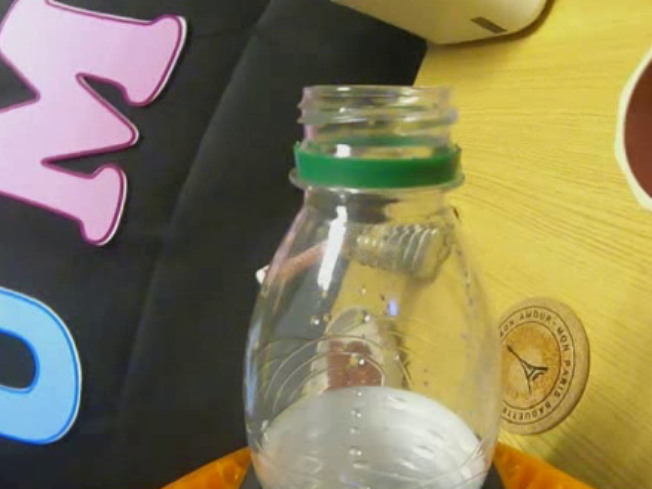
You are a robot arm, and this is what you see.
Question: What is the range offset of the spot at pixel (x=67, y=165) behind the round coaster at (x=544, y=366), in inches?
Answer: Around 12.9 inches, I think.

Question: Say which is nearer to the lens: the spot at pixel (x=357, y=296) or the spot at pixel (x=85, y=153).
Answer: The nearer one is the spot at pixel (x=357, y=296).

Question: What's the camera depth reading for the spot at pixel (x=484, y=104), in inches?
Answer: About 17.7 inches.

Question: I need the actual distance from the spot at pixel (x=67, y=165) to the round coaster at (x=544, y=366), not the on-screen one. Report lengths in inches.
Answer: Roughly 24.8 inches.

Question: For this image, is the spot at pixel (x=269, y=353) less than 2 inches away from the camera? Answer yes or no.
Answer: No

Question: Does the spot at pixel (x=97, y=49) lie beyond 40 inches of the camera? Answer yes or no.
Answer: No

